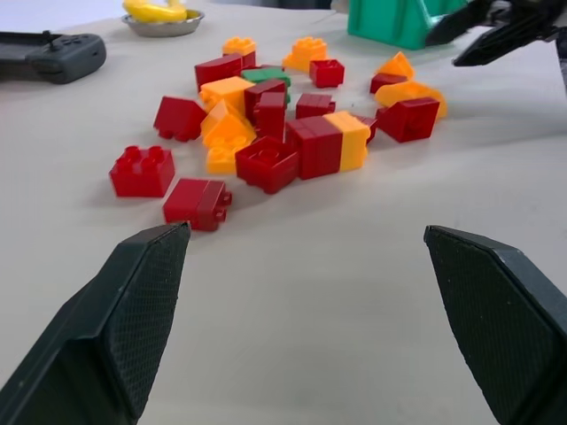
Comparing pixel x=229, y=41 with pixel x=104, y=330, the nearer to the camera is pixel x=104, y=330.
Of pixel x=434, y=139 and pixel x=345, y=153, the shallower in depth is pixel x=345, y=153.
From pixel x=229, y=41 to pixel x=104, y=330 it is 44.8 cm.
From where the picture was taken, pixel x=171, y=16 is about 58.4 cm away.
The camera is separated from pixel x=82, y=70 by 42.1 cm.
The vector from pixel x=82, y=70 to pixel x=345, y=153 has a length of 36.3 cm.
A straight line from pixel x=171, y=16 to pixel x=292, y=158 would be 50.5 cm long.
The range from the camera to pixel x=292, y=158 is 22.7 cm.
